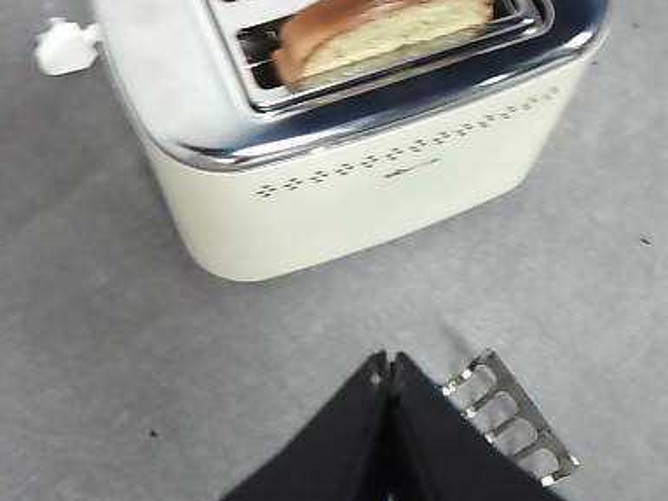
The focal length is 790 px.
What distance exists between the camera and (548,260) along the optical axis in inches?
21.14

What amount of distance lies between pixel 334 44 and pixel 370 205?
11.7cm

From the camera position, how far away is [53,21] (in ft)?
1.860

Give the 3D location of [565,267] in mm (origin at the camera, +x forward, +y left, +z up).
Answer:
(536, -159, -12)

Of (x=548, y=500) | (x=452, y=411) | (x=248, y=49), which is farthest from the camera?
(x=248, y=49)

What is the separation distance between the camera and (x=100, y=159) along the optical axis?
0.555 metres

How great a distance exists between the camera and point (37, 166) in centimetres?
55.2

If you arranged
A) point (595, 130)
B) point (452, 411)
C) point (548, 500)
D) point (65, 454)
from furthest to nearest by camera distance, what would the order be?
point (595, 130)
point (65, 454)
point (452, 411)
point (548, 500)

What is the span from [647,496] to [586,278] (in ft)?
0.467

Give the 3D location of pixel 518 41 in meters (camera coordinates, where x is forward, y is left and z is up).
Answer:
(0.382, -0.091, 0.103)

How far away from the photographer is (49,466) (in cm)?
47.9

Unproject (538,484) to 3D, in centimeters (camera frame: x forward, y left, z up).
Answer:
(8.7, -2.3, -2.6)

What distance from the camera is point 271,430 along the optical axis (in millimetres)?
490

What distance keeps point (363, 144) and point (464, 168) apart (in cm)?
10.2

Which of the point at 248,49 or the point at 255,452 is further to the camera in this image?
the point at 255,452

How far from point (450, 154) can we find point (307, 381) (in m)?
0.174

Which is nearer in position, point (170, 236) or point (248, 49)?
point (248, 49)

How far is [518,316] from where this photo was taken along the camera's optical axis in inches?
20.52

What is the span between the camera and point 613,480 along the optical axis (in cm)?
48.4

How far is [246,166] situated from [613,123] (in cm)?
33.8

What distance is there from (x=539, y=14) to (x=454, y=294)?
0.203m

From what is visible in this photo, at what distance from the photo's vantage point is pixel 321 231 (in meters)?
0.455

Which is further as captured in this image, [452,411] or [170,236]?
[170,236]
